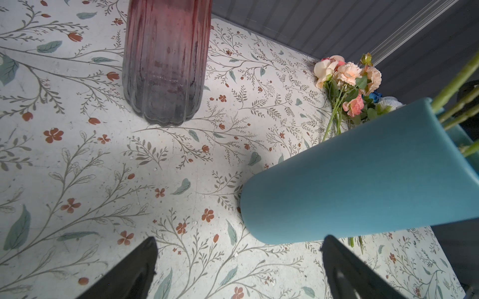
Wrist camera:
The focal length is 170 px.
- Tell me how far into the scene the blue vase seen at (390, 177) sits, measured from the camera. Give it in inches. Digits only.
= 4.0
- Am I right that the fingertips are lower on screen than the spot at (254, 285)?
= no
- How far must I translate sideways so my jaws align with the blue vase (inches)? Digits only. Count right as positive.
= 3.6
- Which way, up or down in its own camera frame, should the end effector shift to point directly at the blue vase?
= up
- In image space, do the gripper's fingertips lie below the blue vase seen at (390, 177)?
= yes
